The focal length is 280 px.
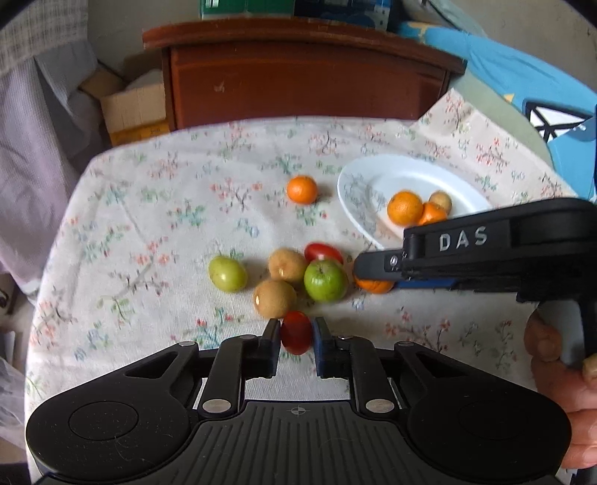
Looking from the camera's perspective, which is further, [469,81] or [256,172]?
[469,81]

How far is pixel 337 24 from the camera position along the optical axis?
259 mm

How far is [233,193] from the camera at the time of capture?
26.9cm

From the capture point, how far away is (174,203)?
9.92 inches

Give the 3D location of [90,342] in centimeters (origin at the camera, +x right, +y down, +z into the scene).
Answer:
(-14.7, 6.0, 14.9)

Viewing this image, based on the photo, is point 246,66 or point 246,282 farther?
point 246,66

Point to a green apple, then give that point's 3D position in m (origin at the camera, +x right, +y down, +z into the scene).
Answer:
(324, 280), at (0.016, 0.014, 0.179)

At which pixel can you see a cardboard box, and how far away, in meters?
[130, 108], 0.371 meters

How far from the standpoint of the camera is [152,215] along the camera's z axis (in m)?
0.240

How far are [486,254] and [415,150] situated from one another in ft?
1.165

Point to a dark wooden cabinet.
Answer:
[306,78]

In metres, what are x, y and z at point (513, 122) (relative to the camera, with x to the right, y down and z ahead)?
(0.317, -0.200, 0.283)

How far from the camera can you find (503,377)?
156 millimetres

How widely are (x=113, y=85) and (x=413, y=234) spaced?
26.65 inches

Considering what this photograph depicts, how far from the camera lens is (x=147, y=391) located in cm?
6.2

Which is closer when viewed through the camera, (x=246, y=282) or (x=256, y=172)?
(x=246, y=282)

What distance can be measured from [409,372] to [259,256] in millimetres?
161

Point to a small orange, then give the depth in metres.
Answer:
[302, 189], 0.253 metres

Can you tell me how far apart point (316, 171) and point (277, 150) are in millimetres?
64

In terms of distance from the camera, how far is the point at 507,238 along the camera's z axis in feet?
0.230

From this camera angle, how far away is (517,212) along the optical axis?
0.220ft

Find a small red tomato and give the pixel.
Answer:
[296,332]

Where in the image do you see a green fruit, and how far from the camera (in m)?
[227,273], 0.184 m
